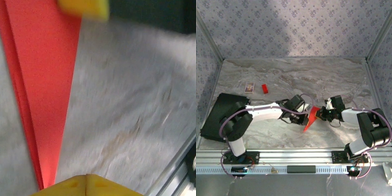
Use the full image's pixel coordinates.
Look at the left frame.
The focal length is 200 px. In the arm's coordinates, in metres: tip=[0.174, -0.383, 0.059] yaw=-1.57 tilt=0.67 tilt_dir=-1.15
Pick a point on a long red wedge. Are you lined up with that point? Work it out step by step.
Long red wedge: pixel (44, 66)
Spot straight below the gripper: (44, 155)
Gap right in the picture: about 0.002 m
Gap up in the picture: about 0.057 m
Picture right, in the arm's axes = (cos(yaw), sin(yaw)) = (cos(-1.57), sin(-1.57)) = (0.001, -1.000)
Picture up, in the arm's axes = (-sin(yaw), cos(yaw)) = (1.000, 0.001)
Move = gap right * picture right + gap up * picture up = 0.002 * (0.001, -1.000) + 0.057 * (1.000, 0.001) = (0.057, -0.002) m
Target = tip + move = (0.174, -0.383) + (0.057, -0.002) = (0.231, -0.385) m
Length of the move = sqrt(0.057^2 + (-0.002)^2) = 0.057 m
Lined up (within 0.02 m)? 0.057 >= 0.02, so no
